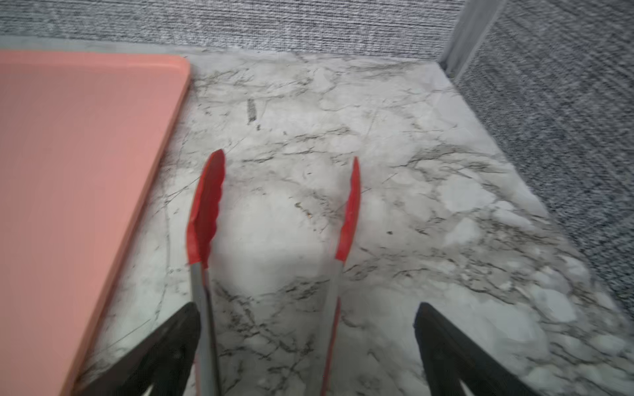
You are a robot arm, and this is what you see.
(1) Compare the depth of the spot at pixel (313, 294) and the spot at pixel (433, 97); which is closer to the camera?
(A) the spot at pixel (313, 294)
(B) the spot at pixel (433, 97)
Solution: A
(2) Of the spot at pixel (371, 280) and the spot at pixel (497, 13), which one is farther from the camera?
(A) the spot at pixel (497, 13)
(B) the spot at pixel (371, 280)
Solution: A
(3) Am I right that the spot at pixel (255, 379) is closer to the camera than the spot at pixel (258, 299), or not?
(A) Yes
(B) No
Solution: A
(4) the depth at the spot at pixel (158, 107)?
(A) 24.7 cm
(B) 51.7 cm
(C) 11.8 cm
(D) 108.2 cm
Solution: A
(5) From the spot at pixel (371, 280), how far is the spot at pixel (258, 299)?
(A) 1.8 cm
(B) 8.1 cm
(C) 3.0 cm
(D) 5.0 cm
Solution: B
